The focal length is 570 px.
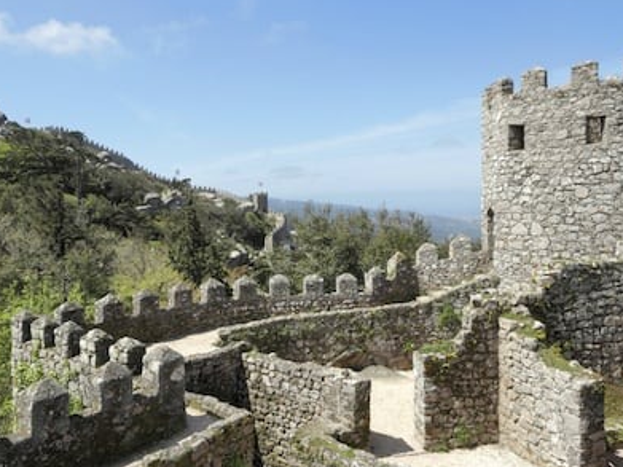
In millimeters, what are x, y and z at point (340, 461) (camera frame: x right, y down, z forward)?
(321, 2764, 7198)

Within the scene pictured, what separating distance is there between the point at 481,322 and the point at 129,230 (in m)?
34.5

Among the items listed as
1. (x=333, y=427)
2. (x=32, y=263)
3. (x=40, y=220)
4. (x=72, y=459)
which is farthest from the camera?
(x=40, y=220)

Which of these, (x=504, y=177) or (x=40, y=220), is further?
(x=40, y=220)

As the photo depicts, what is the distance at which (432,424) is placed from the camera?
9.12m

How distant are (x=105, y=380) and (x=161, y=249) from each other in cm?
2490

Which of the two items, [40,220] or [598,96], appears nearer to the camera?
[598,96]

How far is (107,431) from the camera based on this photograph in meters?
7.16

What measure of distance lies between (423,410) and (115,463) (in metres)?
4.61

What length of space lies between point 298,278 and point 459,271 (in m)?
12.6

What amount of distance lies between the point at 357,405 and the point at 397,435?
1.30m

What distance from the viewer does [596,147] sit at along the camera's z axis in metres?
10.6

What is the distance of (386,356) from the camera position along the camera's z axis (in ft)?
42.9

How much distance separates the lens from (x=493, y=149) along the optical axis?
39.6ft

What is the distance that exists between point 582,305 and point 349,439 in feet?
14.3

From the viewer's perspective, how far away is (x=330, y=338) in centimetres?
1265

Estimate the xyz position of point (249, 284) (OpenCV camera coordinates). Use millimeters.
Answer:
(-1548, 1241, 13945)

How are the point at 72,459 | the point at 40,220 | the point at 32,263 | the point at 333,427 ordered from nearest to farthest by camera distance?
the point at 72,459 → the point at 333,427 → the point at 32,263 → the point at 40,220

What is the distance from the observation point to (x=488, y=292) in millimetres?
10255

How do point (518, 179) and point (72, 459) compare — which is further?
point (518, 179)

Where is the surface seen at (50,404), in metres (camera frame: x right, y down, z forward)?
(-3.08, 2.01, 6.53)

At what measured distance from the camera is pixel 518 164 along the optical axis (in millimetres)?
11535

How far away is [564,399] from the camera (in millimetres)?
7984
